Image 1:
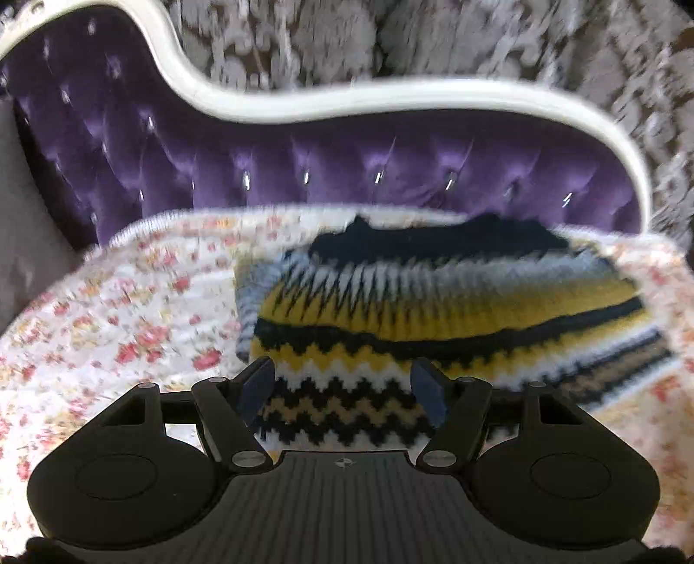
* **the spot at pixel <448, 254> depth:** 30.6 cm
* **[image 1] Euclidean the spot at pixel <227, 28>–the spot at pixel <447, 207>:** 39.4 cm
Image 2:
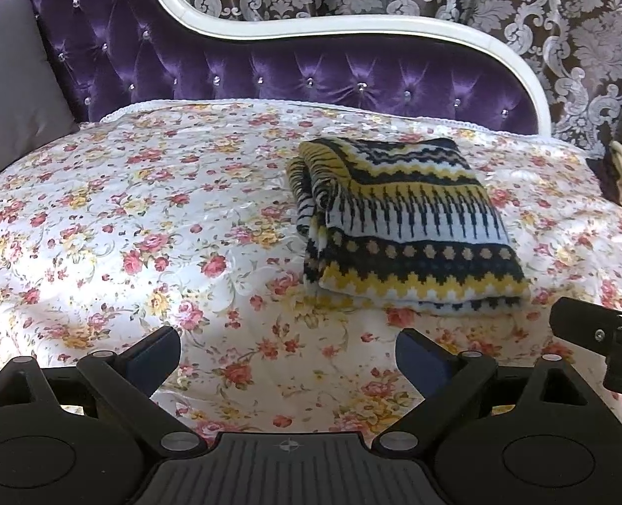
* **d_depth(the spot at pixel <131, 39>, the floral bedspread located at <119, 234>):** 25.3 cm
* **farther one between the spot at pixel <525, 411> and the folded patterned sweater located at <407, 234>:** The folded patterned sweater located at <407, 234>
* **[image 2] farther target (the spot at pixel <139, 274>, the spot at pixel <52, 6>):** The spot at pixel <52, 6>
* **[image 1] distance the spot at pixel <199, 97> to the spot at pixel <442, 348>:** 45.4 cm
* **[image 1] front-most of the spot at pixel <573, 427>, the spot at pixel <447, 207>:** The spot at pixel <573, 427>
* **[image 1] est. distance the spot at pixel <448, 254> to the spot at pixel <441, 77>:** 24.7 cm
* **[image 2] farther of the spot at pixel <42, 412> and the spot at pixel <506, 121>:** The spot at pixel <506, 121>
